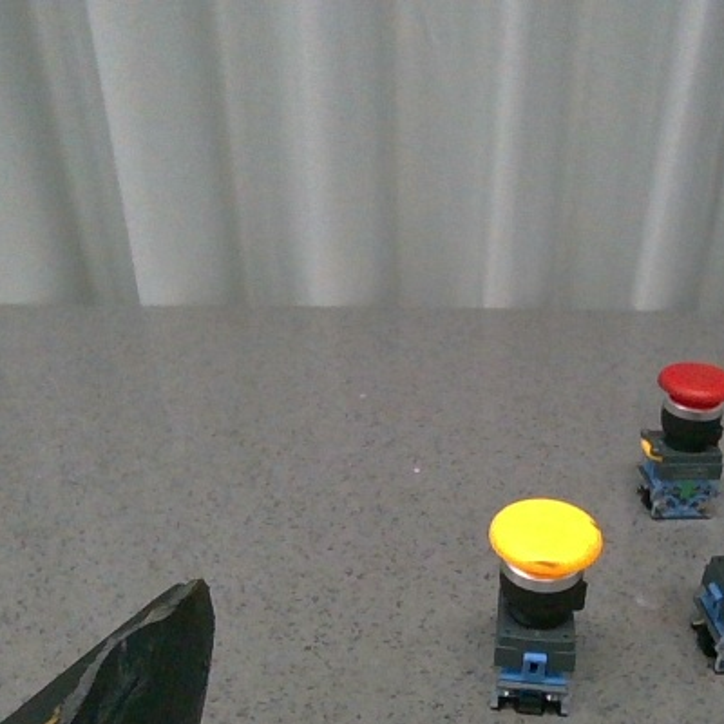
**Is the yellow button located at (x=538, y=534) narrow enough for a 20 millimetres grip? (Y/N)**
N

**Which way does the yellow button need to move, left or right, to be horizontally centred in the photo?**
Left

